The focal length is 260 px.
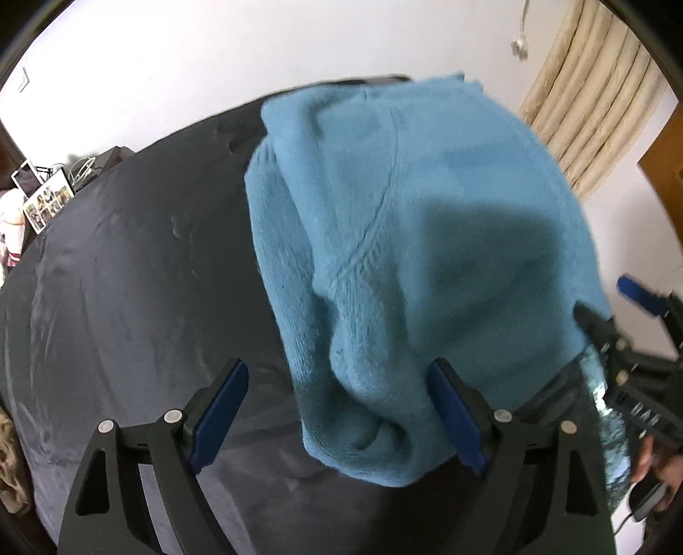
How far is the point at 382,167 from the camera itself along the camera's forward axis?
12.2 centimetres

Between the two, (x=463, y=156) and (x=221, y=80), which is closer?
(x=463, y=156)

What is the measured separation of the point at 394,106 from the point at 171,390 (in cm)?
23.8

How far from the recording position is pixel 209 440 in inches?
2.64

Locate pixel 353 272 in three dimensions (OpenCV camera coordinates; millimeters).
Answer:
(6, -7, 98)

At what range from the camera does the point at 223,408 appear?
8.1 cm

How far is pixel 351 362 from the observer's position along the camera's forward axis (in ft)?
0.29

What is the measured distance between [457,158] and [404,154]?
3.5 cm

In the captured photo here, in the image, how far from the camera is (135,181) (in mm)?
192

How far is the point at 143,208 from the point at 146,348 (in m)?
0.13

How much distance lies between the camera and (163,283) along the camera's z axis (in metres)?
0.15

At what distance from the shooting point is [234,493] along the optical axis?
109 millimetres

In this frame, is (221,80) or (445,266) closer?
(445,266)

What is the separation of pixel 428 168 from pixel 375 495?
0.18 m

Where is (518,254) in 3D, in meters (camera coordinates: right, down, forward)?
(0.101, -0.021, 0.121)

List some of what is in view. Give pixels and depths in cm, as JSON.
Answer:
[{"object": "blue sweater", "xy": [427, 256], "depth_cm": 11.3}, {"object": "dark bed", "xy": [128, 278], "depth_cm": 15.4}]

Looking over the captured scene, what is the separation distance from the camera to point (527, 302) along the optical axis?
12.1 cm

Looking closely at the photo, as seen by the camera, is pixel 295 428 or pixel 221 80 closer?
pixel 295 428
